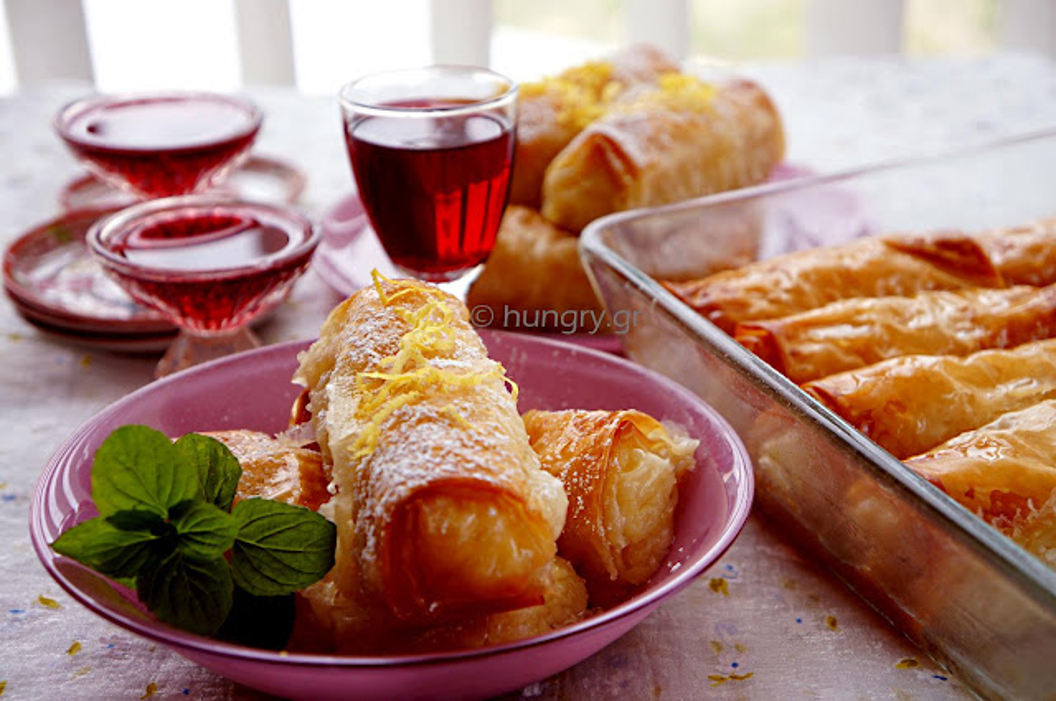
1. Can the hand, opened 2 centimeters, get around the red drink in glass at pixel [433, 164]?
no
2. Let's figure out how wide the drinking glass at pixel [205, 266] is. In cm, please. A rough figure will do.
7
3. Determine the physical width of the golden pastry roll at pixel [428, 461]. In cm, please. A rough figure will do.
5
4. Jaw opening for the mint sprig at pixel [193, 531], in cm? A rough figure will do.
6
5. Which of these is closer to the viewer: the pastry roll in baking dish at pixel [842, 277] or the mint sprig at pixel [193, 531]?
mint sprig
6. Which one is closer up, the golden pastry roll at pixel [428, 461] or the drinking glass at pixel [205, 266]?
golden pastry roll
